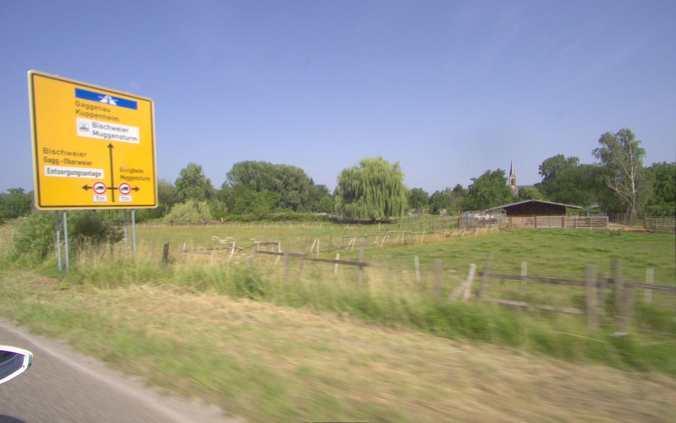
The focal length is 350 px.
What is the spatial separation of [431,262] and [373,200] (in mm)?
47208

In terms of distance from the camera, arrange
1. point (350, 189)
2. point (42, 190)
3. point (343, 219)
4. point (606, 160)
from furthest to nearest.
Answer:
1. point (343, 219)
2. point (350, 189)
3. point (606, 160)
4. point (42, 190)

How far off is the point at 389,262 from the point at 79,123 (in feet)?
53.5

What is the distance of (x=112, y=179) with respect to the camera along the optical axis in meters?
10.3

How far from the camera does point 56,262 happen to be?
1031 cm

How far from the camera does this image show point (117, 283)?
27.4ft

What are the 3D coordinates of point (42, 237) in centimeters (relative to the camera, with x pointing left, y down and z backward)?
(966, 61, -1129)

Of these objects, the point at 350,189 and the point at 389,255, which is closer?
the point at 389,255

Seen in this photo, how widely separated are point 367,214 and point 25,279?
59976 mm

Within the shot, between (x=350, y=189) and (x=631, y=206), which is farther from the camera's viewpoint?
(x=350, y=189)

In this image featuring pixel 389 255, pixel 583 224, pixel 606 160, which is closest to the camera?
pixel 389 255

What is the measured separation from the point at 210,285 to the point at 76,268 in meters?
3.68

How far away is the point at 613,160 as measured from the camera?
5325 cm

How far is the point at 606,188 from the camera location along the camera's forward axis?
182 feet

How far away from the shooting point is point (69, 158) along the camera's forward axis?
9396 millimetres

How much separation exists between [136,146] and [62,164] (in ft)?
6.66

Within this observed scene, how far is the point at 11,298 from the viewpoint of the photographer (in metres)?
6.29

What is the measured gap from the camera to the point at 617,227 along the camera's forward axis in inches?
1746

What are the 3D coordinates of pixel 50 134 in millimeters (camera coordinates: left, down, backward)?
(7107, -1979, -8524)

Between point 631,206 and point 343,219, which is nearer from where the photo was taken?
point 631,206

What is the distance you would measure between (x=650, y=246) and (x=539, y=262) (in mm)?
17663

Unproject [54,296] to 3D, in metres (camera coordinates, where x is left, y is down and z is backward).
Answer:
(5.94, 1.58, -7.23)

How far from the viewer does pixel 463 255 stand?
78.5 feet
